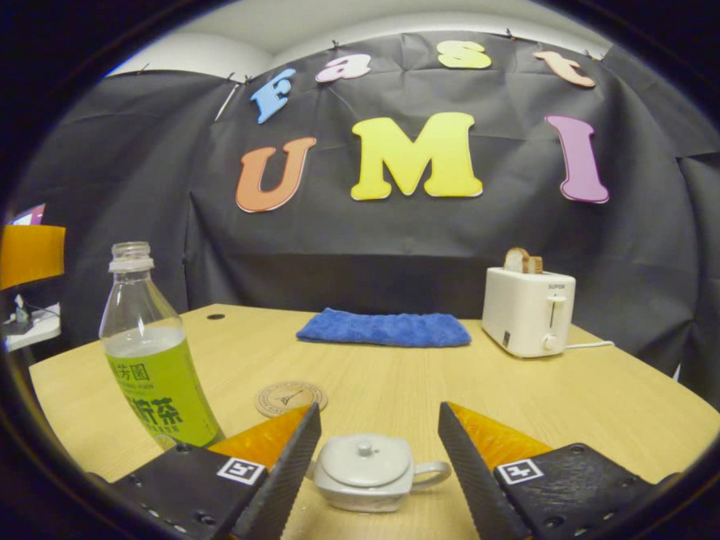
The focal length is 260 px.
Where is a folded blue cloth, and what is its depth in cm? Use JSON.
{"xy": [384, 328], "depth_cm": 52.4}
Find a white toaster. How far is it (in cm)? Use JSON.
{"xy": [528, 310], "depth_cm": 37.5}
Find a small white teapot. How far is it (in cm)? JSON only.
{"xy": [366, 471], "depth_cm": 10.2}
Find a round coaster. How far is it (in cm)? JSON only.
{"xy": [290, 398], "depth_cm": 27.5}
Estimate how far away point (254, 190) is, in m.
0.732
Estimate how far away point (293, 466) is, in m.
0.083
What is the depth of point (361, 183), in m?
0.651
